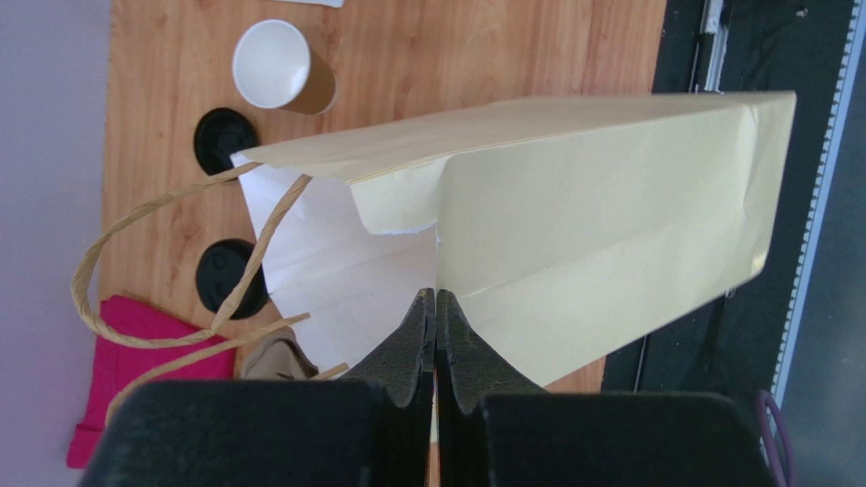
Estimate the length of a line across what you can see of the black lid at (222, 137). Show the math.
Real span ≈ 8.5 cm
Opposite edges: (197, 160), (245, 117)
Span in pixels = sqrt((245 - 197)^2 + (160 - 117)^2) = 64 px
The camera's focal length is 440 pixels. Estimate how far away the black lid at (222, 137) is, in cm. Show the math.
Depth = focal length * real span / span in pixels = 440 * 8.5 / 64 = 58.4 cm
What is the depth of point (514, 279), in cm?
17.5
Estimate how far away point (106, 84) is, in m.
0.61
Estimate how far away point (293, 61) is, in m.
0.45
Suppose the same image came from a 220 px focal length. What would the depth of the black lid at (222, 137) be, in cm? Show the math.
Depth = focal length * real span / span in pixels = 220 * 8.5 / 64 = 29.2 cm
